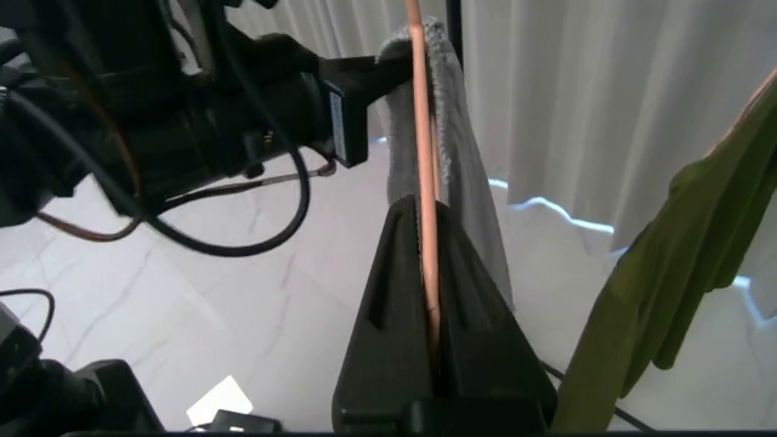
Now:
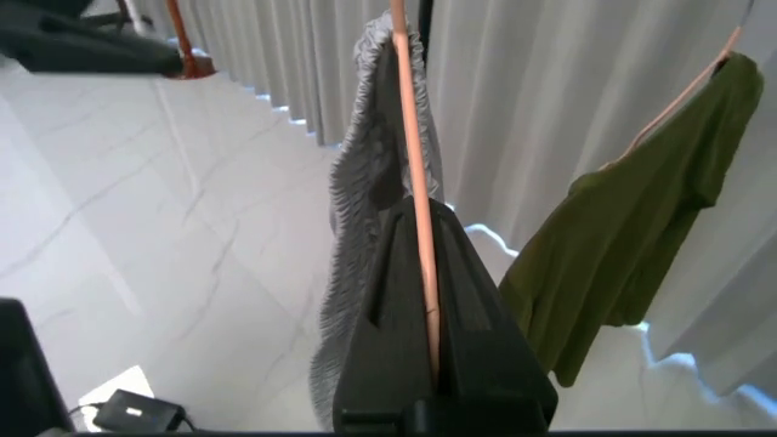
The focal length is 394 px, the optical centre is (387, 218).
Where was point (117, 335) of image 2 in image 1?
[209, 359]
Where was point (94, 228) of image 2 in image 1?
[171, 261]
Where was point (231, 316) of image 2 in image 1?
[307, 327]
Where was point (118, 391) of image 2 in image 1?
[220, 411]
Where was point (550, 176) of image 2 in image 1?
[610, 136]
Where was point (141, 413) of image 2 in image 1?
[243, 429]
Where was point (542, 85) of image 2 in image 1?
[586, 41]
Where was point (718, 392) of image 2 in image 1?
out of view
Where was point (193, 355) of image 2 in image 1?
[279, 369]
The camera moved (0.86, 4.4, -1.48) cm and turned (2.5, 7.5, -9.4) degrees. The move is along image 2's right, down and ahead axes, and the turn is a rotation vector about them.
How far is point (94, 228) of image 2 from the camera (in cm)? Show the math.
Same point in image 1: (171, 261)
Lens distortion: small
With the camera's turn undone = (171, 261) rotated by (-2.5, -7.5, 9.4) degrees = (91, 239)
Shift in y = 239 - 228 = 11 px
Pixels from centre = 239 - 218 = 21 px
Depth = (focal length · move down - pixels from centre · move ahead) / shift = (394 · 4.4 - 21 · (-1.48)) / 11 = (1733.6 - (-31.08)) / 11 = 1764.68 / 11 = 160.4 cm
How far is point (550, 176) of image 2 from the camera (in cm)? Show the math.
Same point in image 1: (610, 136)
Lens distortion: small
With the camera's turn undone = (610, 136) rotated by (-2.5, -7.5, 9.4) degrees = (553, 189)
Shift in y = 189 - 176 = 13 px
Pixels from centre = 189 - 218 = -29 px
Depth = (focal length · move down - pixels from centre · move ahead) / shift = (394 · 4.4 - (-29) · (-1.48)) / 13 = (1733.6 - 42.92) / 13 = 1690.68 / 13 = 130.1 cm
